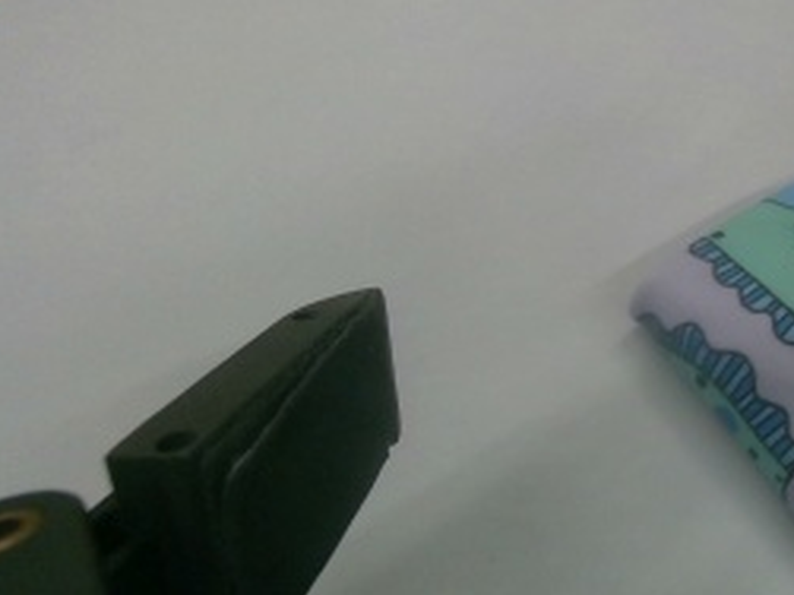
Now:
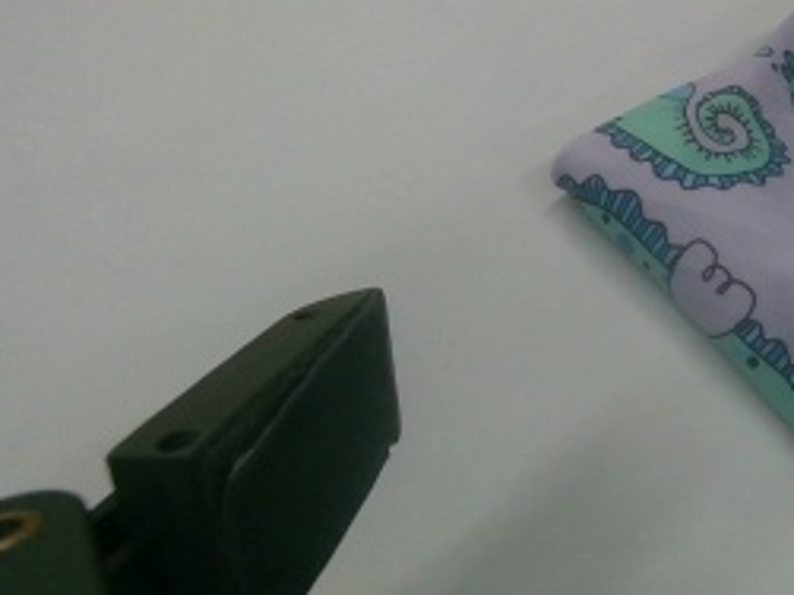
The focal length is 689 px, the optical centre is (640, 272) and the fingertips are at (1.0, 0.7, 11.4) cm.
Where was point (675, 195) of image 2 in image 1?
out of view
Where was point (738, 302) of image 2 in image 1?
out of view
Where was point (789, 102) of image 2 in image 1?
out of view
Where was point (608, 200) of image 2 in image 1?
[708, 362]
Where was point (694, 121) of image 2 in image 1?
out of view
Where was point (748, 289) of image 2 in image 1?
out of view
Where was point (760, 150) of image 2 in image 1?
out of view
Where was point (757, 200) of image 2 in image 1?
out of view
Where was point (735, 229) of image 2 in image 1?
out of view
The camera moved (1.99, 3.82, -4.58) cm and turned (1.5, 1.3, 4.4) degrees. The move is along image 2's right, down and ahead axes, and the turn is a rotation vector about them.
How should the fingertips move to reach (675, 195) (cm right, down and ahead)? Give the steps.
In image 1: out of view, so can't triangulate
Estimated depth ≈ 17.5 cm
Right of the camera = (x − centre x) × depth / focal length = (675 − 640) × 17.5 / 689 = 0.9 cm
Down from the camera = (y − centre y) × depth / focal length = (195 − 272) × 17.5 / 689 = -2.0 cm
Offset = (right, down, depth) − fingertips = (0.9, -2.0, 17.5) − (1.0, 0.7, 11.4) = (-0.1, -2.7, 6.1) cm
Between the fingers? no
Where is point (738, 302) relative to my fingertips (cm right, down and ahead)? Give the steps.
In image 1: out of view, so can't triangulate
Estimated depth ≈ 16.2 cm
Right of the camera = (x − centre x) × depth / focal length = (738 − 640) × 16.2 / 689 = 2.3 cm
Down from the camera = (y − centre y) × depth / focal length = (302 − 272) × 16.2 / 689 = 0.7 cm
Offset = (right, down, depth) − fingertips = (2.3, 0.7, 16.2) − (1.0, 0.7, 11.4) = (1.3, 0.0, 4.8) cm
Between the fingers? no
